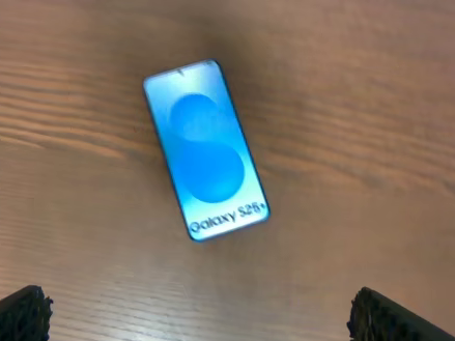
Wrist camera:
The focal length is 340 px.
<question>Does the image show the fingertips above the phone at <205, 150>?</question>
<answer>no</answer>
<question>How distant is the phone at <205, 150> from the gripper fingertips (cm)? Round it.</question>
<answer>22 cm</answer>
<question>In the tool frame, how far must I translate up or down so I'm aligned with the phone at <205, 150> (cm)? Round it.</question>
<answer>3 cm down</answer>
